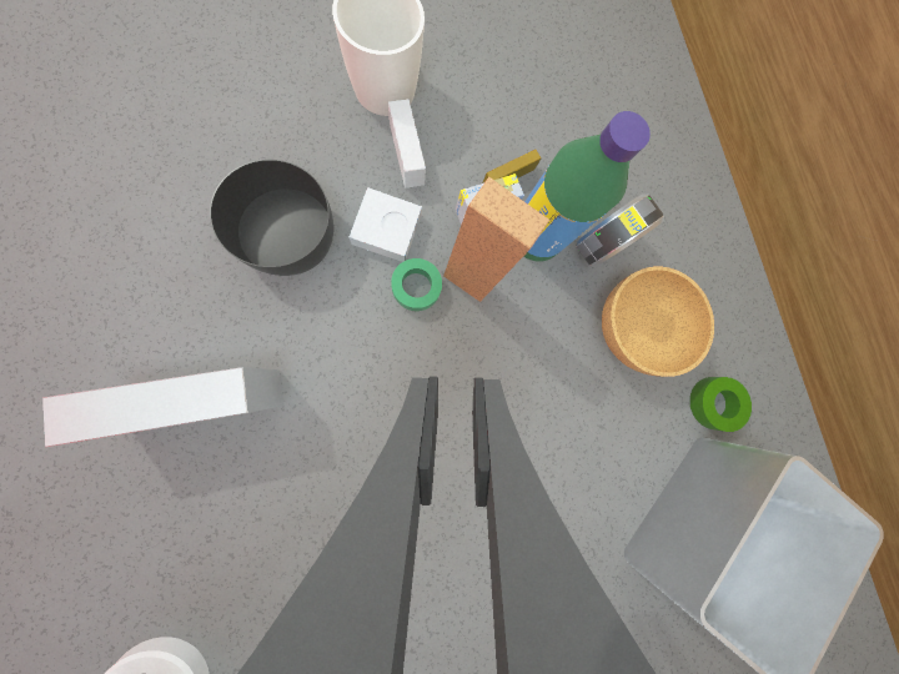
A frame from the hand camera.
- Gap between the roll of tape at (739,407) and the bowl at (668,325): 0.05 m
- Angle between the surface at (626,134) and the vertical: 90 deg
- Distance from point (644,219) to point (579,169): 0.11 m
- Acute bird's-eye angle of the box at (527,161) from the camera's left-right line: 30 deg
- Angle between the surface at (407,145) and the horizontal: 0 deg
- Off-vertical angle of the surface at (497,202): 90 deg
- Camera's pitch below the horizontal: 80 deg
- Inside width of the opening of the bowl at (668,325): 0.11 m
